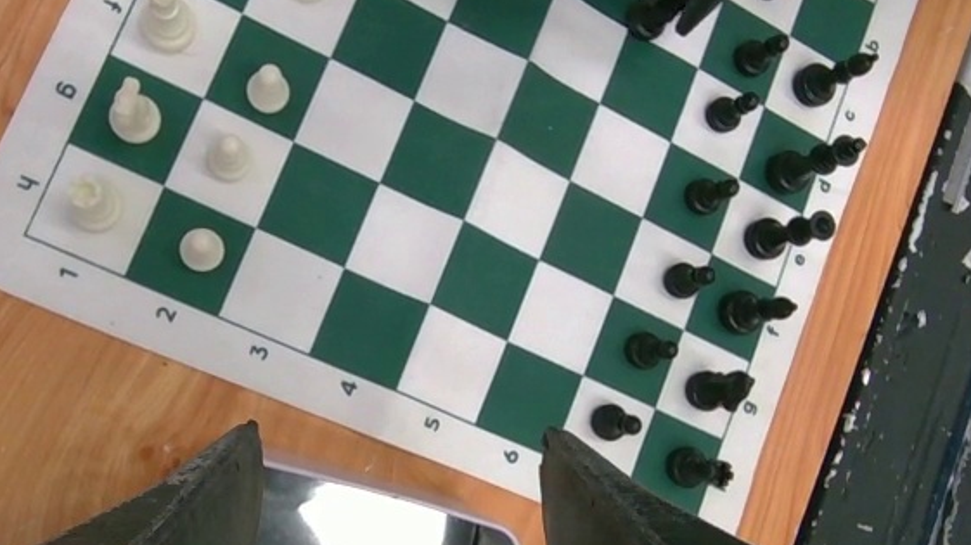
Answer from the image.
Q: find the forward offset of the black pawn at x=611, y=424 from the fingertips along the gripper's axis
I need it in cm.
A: Around 9 centimeters forward.
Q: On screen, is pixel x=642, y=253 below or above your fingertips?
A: In the photo, pixel x=642, y=253 is above the fingertips.
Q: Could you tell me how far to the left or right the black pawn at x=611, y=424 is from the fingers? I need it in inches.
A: It's 3 inches right.
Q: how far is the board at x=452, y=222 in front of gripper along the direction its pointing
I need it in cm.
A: It's 15 centimeters.
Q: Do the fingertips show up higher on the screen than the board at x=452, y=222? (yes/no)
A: No.
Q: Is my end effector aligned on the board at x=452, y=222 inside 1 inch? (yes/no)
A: no
